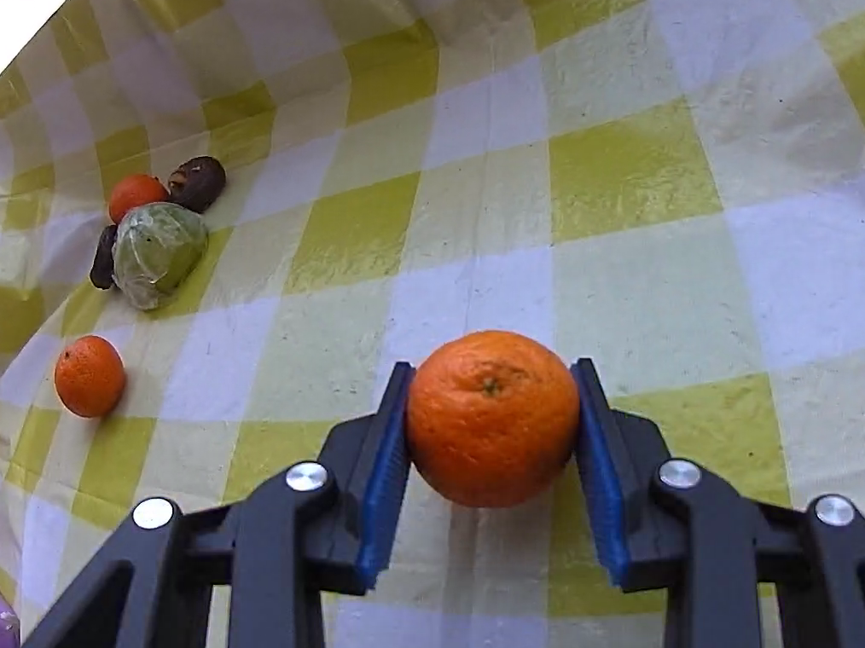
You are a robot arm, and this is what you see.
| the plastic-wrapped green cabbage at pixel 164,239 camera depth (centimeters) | 23.4 |
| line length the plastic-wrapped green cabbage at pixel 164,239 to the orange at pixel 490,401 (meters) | 0.223 |
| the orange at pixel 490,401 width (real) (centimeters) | 3.5 |
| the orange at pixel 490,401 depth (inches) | 3.8 |
